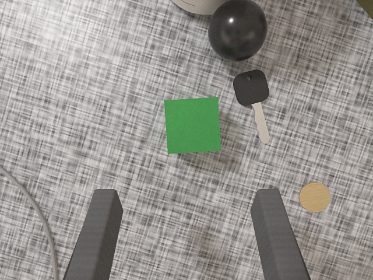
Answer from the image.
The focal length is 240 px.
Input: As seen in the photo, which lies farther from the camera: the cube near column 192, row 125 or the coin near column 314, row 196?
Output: The coin.
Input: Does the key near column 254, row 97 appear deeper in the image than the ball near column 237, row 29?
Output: Yep.
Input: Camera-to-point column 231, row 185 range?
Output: Around 0.191 metres.
